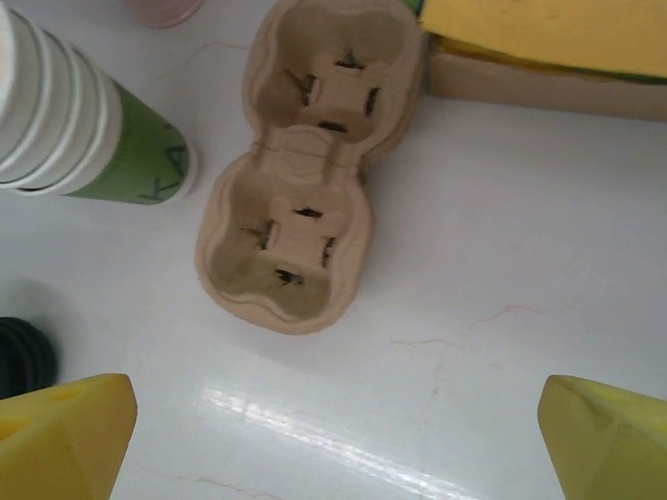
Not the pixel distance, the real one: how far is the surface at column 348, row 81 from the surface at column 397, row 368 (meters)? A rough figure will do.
0.21 m
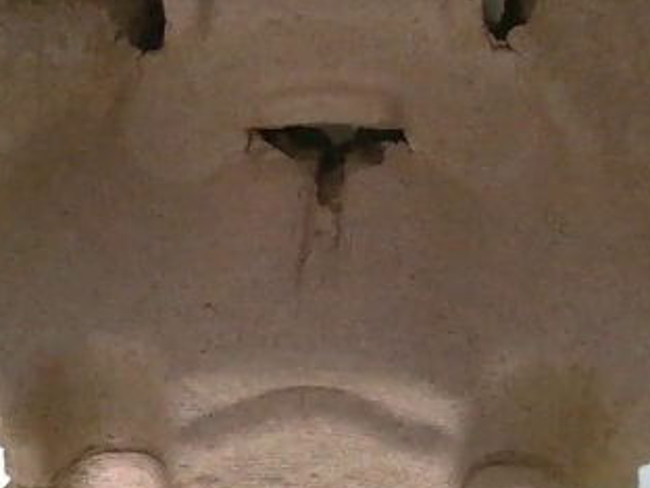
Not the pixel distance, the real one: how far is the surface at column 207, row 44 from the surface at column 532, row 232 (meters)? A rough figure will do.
0.05 m
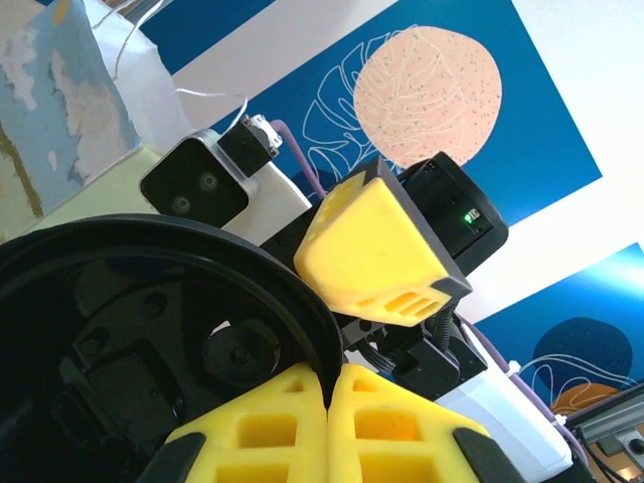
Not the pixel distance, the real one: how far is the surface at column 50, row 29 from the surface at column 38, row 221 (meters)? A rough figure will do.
0.19 m
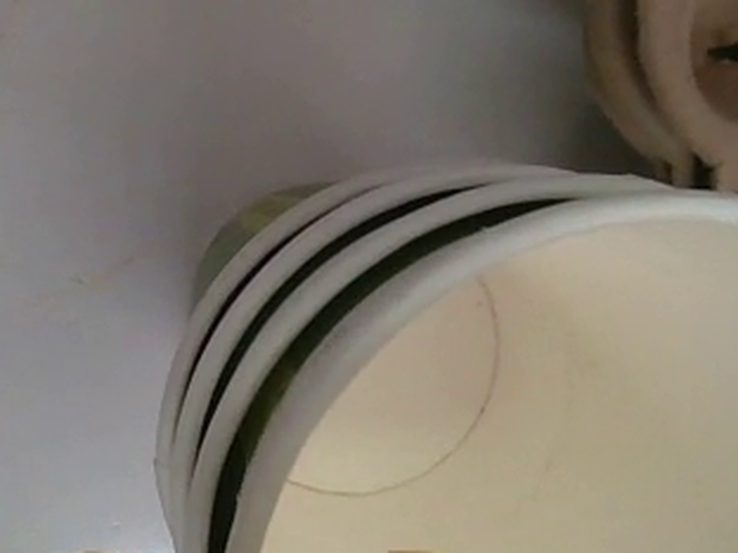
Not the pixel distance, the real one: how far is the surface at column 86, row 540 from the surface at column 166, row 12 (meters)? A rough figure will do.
0.14 m
